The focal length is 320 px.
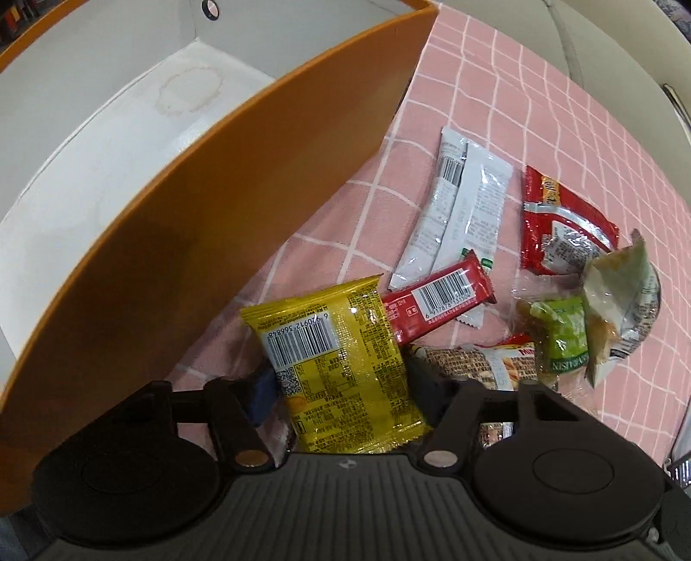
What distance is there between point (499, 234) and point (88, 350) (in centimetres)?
22.9

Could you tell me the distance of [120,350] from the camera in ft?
0.278

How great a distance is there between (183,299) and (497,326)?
0.577 ft

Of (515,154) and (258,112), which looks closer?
(258,112)

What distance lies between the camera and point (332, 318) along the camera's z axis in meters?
0.132

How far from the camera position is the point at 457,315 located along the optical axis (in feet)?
0.552

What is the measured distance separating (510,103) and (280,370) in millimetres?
301

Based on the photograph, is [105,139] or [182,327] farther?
[105,139]

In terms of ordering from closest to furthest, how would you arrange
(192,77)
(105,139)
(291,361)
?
(291,361) < (105,139) < (192,77)

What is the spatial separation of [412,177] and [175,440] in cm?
19.2

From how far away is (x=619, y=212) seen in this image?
243 mm

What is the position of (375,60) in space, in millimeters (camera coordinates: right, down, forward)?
(10, -78, 90)

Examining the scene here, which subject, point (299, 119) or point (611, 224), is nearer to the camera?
point (299, 119)

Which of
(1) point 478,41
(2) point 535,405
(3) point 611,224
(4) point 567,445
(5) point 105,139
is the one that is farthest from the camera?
(1) point 478,41

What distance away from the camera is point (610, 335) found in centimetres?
15.1

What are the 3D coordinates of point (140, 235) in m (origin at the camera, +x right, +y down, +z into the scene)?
(-0.047, -0.012, 0.062)

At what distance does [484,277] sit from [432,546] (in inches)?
6.25

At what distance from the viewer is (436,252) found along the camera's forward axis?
0.184 meters

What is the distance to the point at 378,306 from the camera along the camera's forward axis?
0.450 feet

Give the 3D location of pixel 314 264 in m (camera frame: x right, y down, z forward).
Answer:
(-0.018, -0.013, 0.174)

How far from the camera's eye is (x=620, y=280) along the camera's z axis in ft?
0.473

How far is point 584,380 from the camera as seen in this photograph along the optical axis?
18.7 cm

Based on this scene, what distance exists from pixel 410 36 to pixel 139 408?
6.15 inches
